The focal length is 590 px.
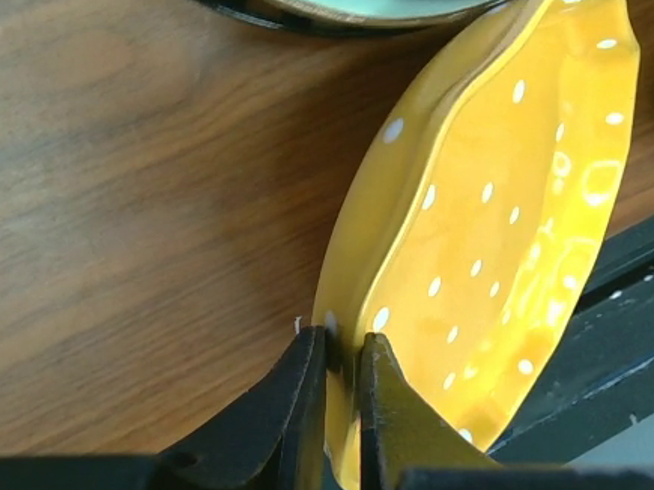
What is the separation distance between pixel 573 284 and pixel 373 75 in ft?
0.428

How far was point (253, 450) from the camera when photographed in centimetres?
7.4

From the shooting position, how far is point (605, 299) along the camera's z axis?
32.4 cm

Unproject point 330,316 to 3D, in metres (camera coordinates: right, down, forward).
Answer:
(0.001, 0.017, 0.139)

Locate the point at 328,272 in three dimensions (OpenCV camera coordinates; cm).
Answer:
(0.1, 0.7, 14.4)

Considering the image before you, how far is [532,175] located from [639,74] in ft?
0.332

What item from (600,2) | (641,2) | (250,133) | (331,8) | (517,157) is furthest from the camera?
(641,2)

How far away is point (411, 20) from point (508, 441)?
0.268 m

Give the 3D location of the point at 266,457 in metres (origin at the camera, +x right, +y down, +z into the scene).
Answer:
(-0.007, 0.025, 0.070)

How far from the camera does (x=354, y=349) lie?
0.431ft

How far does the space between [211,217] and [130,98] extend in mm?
54

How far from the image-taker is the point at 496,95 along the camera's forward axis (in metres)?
0.183

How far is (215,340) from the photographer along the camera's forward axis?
26.4 centimetres

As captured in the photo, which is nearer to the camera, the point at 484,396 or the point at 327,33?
the point at 327,33

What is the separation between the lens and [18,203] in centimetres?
21.6

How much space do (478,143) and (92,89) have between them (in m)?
0.133

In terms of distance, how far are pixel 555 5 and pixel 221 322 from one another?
0.181 meters

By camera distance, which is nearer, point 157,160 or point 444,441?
point 444,441

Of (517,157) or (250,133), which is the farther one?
(250,133)

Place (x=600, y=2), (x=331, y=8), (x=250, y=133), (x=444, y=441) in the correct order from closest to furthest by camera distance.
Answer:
1. (x=444, y=441)
2. (x=331, y=8)
3. (x=600, y=2)
4. (x=250, y=133)

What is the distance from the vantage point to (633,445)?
0.386 metres

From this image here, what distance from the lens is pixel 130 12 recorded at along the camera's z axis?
0.201 meters

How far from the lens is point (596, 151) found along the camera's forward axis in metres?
0.236
